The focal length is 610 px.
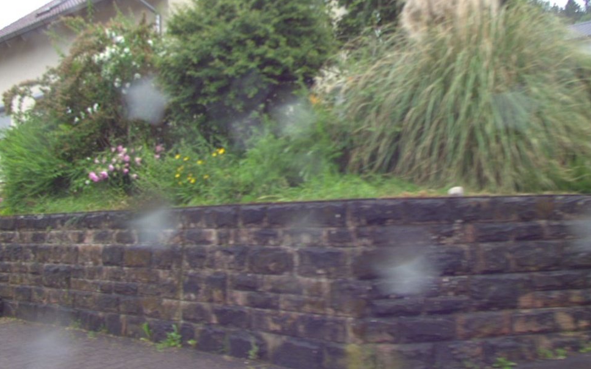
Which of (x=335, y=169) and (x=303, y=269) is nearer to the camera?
(x=303, y=269)

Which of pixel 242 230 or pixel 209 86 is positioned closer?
pixel 242 230

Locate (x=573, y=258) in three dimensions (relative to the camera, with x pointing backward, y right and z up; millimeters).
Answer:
(-5311, 2446, -639)

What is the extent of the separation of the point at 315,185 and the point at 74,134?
5.07 metres

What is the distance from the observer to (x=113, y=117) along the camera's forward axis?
9598 millimetres

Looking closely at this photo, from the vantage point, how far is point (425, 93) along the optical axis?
632 cm

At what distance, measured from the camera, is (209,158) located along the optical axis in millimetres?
7771

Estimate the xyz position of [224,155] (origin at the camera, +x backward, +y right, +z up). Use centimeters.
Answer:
(-766, -89, 35)

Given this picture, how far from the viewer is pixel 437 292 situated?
16.6 ft

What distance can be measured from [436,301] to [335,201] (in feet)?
3.87

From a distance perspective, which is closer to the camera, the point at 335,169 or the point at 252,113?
the point at 335,169

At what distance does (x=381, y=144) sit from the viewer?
623 centimetres

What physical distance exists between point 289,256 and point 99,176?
407 cm

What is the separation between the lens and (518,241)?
5320 millimetres

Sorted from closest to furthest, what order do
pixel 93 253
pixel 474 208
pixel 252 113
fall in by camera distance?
pixel 474 208, pixel 93 253, pixel 252 113

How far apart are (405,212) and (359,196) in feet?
2.38

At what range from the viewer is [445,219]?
5.23 meters

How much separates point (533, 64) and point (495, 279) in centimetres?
266

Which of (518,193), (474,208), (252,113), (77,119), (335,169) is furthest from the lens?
(77,119)

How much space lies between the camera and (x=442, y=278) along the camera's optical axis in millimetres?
5096

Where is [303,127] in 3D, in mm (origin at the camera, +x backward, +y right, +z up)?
(-6597, 88, 600)

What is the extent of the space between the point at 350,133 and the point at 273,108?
1.90 m

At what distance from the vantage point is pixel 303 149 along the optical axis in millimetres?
6542
